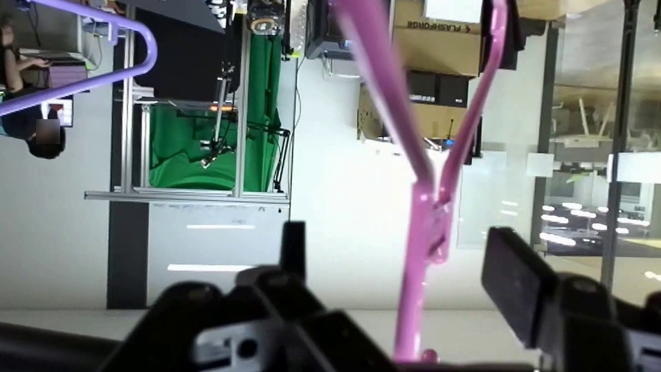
quick check: the surface at x=304, y=120 or the surface at x=603, y=296 closer to cam?
A) the surface at x=603, y=296 B) the surface at x=304, y=120

A

Camera distance of the surface at x=295, y=42?
A) 101 centimeters B) 180 centimeters C) 321 centimeters

B

What distance is the surface at x=547, y=7 from the camera at?
A) 427 centimeters B) 914 centimeters C) 1956 centimeters

A

